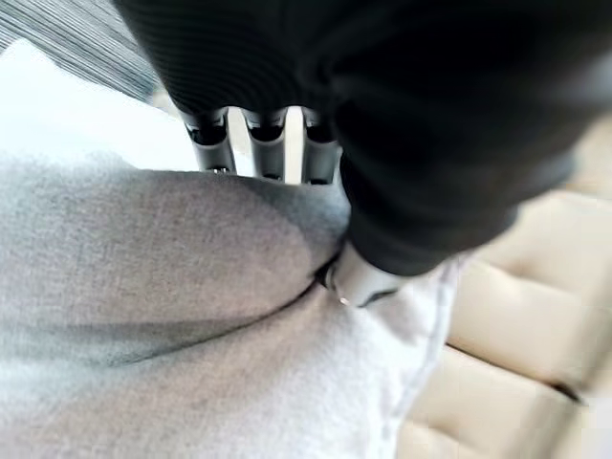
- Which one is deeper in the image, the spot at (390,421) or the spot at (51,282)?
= spot at (390,421)
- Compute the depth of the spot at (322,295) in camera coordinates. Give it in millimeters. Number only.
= 112
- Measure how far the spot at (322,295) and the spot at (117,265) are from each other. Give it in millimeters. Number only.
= 66
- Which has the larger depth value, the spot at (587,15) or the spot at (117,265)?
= spot at (117,265)
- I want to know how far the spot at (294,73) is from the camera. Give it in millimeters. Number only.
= 68
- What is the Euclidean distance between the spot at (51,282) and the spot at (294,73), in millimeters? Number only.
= 84
